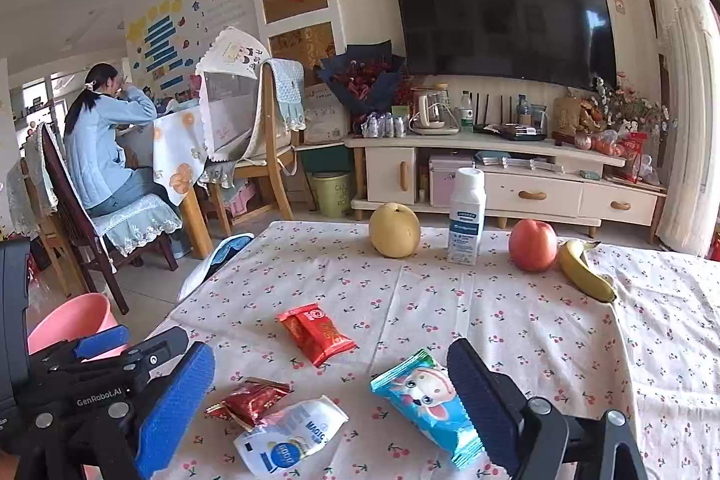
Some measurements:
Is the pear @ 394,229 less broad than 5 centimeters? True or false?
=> false
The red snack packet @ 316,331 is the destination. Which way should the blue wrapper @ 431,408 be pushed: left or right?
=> left
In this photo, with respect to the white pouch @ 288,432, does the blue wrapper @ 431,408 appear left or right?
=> right
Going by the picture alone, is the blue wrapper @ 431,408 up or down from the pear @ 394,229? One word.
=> down
